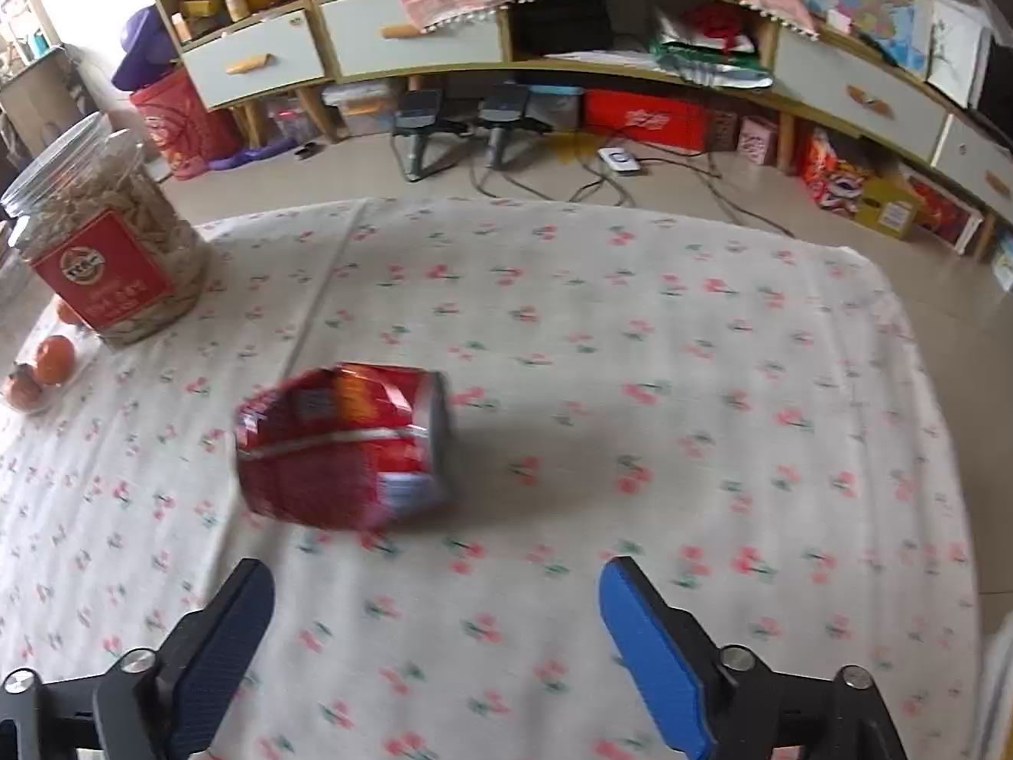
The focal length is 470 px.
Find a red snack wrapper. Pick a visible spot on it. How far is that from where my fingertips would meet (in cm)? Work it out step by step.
Where the fingertips would meet: at (441, 568), depth ≈ 12.9 cm
Red snack wrapper: at (343, 447), depth ≈ 17.6 cm
Ahead = object depth - fingertip depth = 17.6 - 12.9 = 4.7 cm
Right of the fingertips ≈ -3.7 cm
Down from the fingertips ≈ -3.3 cm
Straight-line distance = √(ahead² + right² + down²) = √(4.7² + (-3.7)² + (-3.3)²) = 6.8 cm
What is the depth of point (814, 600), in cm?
14.1
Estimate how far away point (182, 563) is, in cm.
19.3
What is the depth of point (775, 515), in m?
0.16
